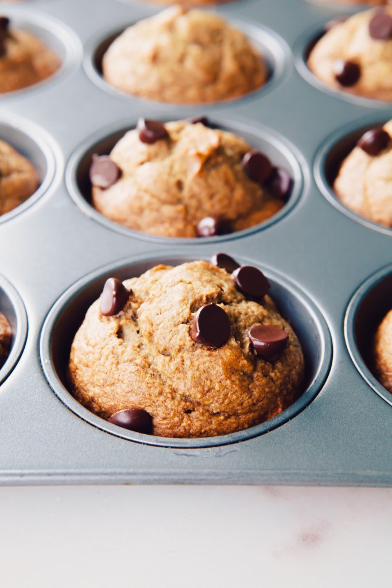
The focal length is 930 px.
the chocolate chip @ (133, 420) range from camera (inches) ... 9
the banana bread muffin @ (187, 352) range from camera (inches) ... 9
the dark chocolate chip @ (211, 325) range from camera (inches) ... 9
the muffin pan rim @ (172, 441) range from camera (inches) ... 9
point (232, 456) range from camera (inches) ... 8
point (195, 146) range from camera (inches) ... 11
